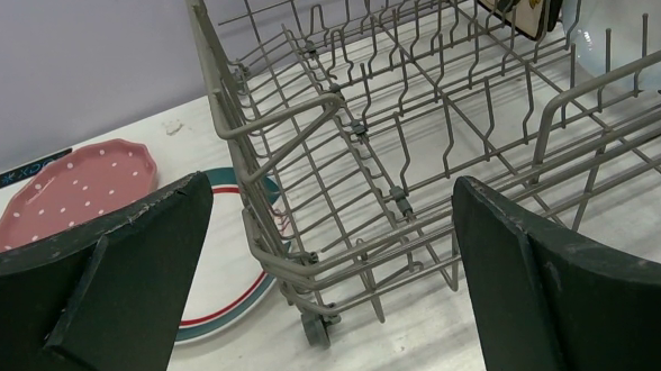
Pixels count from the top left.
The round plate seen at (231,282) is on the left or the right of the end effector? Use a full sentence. Relative to my fingers, the round plate seen at (231,282) is on my left.
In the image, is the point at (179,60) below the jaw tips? No.
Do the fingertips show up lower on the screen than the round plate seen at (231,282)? No.
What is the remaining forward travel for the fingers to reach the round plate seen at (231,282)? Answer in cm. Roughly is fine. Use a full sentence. The forward offset of the round plate seen at (231,282) from the gripper's fingertips along the gripper's axis is 8 centimeters.
